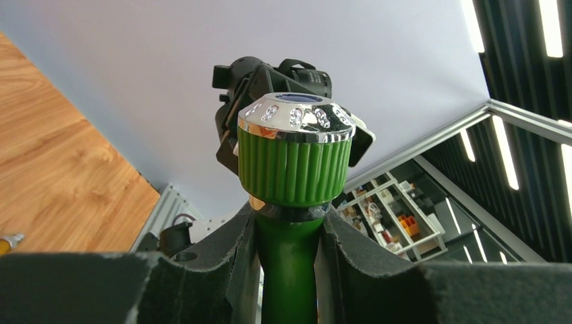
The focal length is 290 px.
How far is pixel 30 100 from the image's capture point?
22.48 inches

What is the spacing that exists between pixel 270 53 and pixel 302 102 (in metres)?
0.684

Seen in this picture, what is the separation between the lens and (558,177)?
2.700 metres

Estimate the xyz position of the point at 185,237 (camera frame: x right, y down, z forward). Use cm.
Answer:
(-20.1, 13.8, 55.3)

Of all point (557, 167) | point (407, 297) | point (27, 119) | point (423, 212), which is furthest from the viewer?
point (423, 212)

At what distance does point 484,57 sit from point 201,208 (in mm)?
3014

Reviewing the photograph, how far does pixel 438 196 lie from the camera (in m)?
4.676

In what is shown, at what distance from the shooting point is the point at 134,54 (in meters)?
0.693

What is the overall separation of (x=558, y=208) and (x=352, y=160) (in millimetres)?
3690

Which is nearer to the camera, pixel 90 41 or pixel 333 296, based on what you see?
pixel 333 296

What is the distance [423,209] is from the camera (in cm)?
462.3

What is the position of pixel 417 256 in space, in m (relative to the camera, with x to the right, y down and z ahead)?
(1.872, 1.360, 4.311)

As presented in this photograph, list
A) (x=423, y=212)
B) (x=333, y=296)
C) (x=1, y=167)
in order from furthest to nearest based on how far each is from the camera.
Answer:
(x=423, y=212) > (x=1, y=167) > (x=333, y=296)

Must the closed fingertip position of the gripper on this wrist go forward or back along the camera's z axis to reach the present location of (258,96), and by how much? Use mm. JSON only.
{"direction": "forward", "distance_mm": 63}

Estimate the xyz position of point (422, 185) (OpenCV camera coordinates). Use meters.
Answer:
(2.198, 0.356, 4.864)

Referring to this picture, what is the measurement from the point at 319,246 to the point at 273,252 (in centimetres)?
2.0

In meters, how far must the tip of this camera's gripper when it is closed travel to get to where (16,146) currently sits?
0.591

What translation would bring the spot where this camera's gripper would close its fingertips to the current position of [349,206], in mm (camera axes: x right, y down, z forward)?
(1034, 737, 5070)

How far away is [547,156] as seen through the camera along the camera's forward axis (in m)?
2.717

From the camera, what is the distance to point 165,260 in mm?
33

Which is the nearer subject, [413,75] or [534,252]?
[413,75]

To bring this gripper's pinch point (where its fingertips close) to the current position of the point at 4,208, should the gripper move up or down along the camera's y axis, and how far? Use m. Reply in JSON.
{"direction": "down", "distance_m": 0.049}

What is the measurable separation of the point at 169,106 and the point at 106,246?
0.368 m

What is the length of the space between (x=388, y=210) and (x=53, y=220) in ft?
15.410

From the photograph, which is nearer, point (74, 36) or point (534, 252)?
point (74, 36)

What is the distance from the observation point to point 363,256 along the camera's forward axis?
0.076m

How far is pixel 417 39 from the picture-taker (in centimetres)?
73.0
